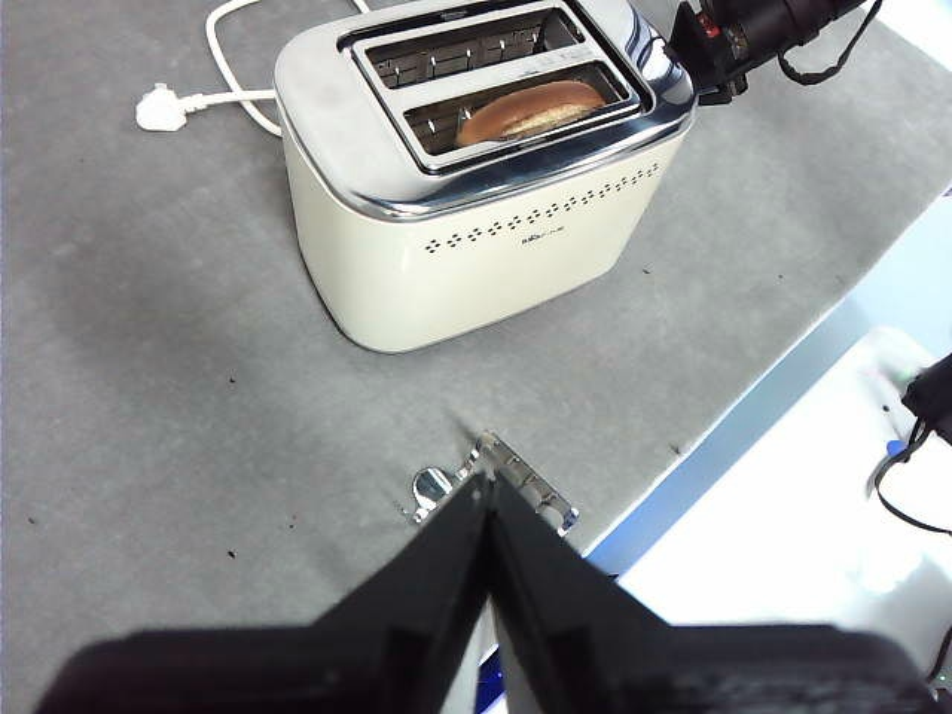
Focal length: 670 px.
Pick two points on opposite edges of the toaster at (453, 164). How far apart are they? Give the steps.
True span: about 25.9 cm
Opposite edges: (294, 205), (695, 104)
Span in the image = sqrt((695 - 294)^2 + (205 - 104)^2) = 414 px
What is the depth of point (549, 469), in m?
0.49
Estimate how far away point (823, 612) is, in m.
0.48
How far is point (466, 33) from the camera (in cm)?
42.6
